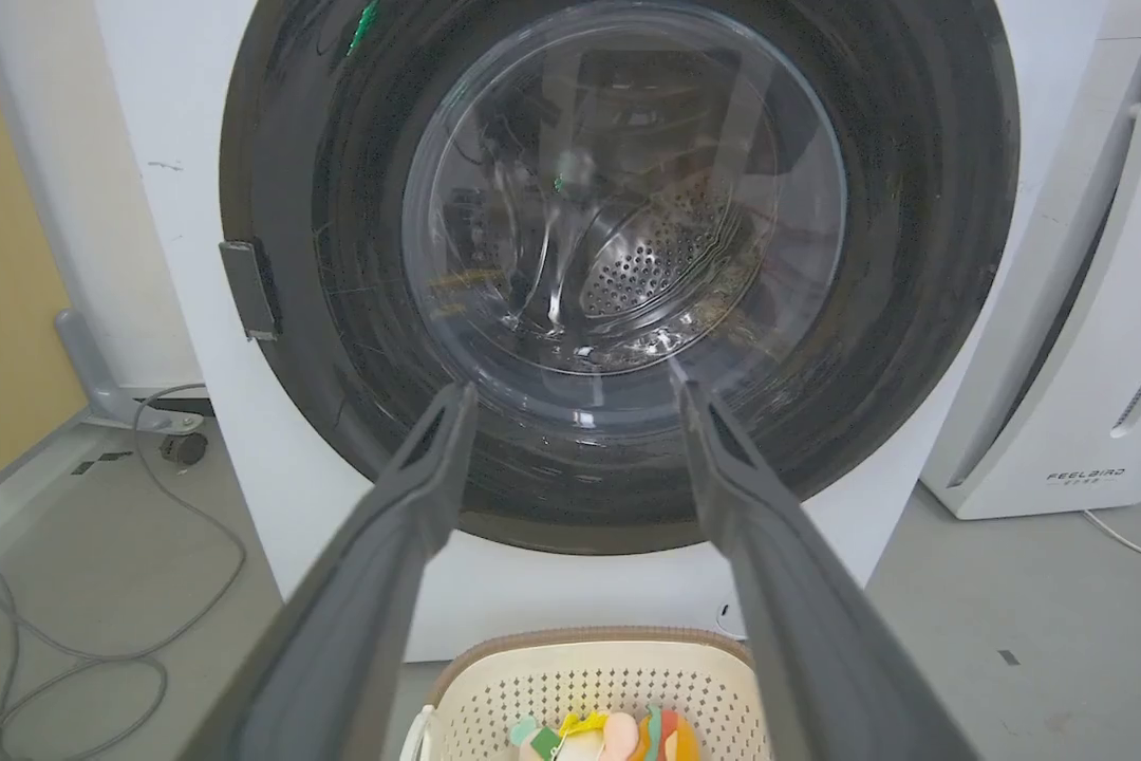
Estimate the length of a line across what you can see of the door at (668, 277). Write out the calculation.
Real span: about 46.4 cm
Edge pixels: (260, 277), (992, 277)
Apparent span = 992 - 260 = 732 px
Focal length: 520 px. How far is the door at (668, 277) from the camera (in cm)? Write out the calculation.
Distance = focal length * real span / apparent span = 520 * 46.4 / 732 = 33.0 cm
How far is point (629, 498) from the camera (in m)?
0.424
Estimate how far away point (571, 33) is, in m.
0.300
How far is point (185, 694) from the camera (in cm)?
53.9
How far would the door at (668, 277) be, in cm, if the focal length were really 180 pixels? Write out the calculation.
Distance = focal length * real span / apparent span = 180 * 46.4 / 732 = 11.4 cm
